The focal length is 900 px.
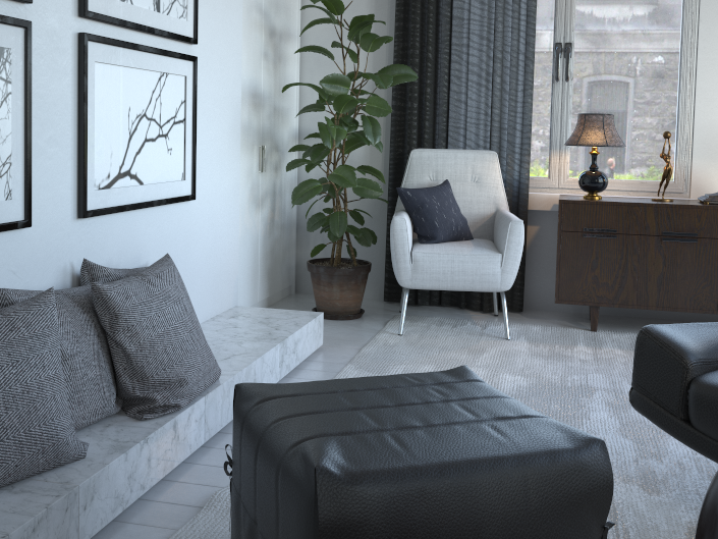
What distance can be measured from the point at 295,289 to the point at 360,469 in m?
3.58

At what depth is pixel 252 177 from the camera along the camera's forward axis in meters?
4.23

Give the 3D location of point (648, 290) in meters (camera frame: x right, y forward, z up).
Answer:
(1.30, 4.12, -0.09)

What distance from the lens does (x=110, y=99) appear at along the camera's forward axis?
263 centimetres

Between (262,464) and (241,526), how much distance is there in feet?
0.78

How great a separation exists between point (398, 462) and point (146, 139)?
1.72m

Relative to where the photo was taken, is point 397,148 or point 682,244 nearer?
point 682,244

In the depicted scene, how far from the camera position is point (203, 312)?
11.5 ft

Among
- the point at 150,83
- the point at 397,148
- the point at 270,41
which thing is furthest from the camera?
the point at 397,148

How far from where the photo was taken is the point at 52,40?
7.67 feet

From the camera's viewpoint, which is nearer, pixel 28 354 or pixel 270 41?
pixel 28 354

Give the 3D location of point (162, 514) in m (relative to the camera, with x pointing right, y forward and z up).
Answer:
(-0.46, 2.15, -0.57)

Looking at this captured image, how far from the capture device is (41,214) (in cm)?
236

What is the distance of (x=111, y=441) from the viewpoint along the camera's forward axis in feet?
7.11

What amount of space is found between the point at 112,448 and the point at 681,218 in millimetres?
2849

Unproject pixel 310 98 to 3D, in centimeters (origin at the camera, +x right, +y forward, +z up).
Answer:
(-27, 485, 93)

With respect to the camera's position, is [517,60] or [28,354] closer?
[28,354]

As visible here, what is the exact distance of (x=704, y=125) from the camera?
443cm

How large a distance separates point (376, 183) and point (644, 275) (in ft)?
4.18

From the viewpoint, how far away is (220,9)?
11.3ft

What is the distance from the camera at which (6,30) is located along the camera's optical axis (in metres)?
2.12

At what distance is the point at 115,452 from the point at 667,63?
3452mm

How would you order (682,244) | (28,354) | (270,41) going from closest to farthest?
(28,354) → (682,244) → (270,41)
